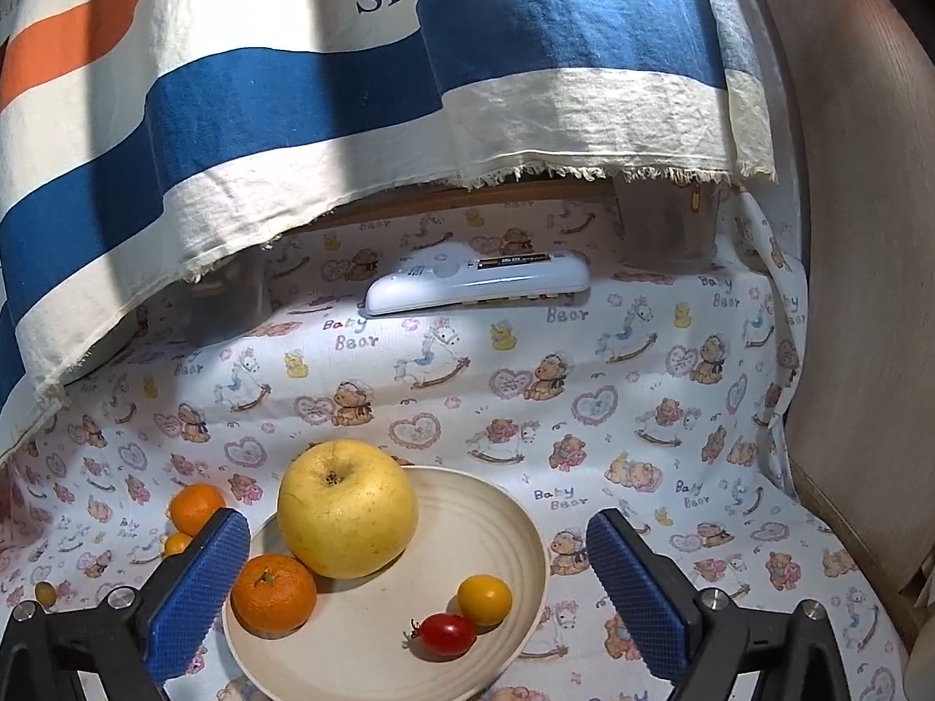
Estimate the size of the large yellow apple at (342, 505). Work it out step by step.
Physical span ≈ 8.4 cm
Opposite edges: (299, 455), (391, 562)
Span in pixels = √((391 - 299)² + (562 - 455)²) = 141 px
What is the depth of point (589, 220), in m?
0.322
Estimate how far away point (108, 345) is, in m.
0.328
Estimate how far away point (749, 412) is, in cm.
26.4
